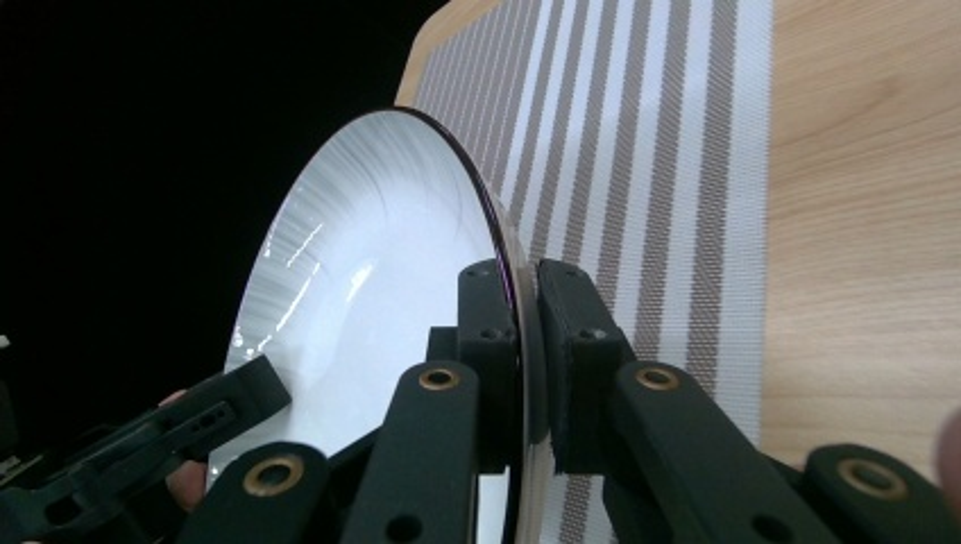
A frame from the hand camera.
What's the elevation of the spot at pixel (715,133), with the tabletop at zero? 0.0 inches.
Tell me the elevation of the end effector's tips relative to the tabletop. 3.9 inches.
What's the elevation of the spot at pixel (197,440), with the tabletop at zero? 4.7 inches.
